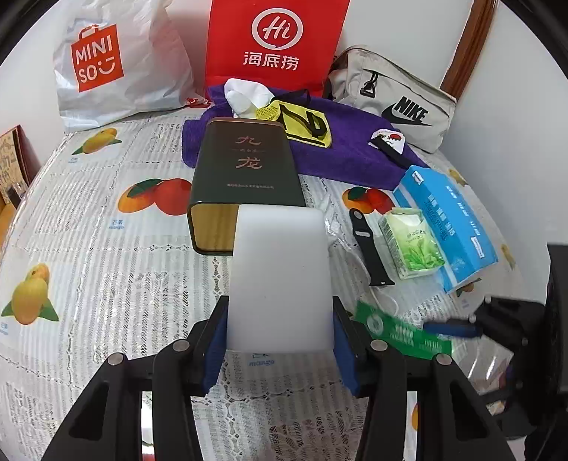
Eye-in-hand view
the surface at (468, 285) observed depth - 22 centimetres.
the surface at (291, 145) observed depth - 24 centimetres.
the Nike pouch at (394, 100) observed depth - 39 centimetres.
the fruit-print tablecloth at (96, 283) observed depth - 14 centimetres.
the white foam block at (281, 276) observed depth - 11 centimetres.
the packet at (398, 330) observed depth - 16 centimetres.
